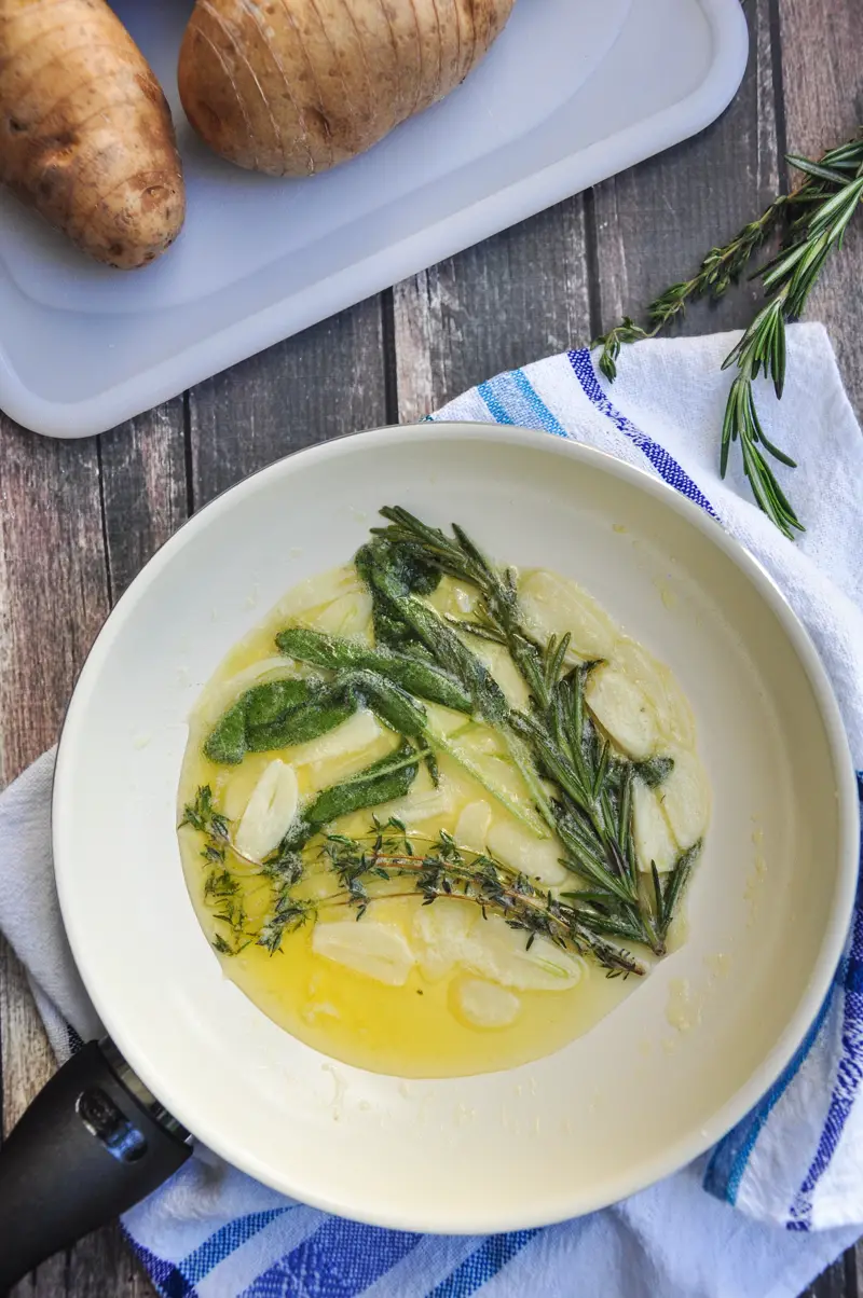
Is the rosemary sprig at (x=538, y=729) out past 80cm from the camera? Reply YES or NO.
NO.
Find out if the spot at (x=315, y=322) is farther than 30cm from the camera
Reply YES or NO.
YES.
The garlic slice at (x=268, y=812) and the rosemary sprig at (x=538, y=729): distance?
8.1cm.
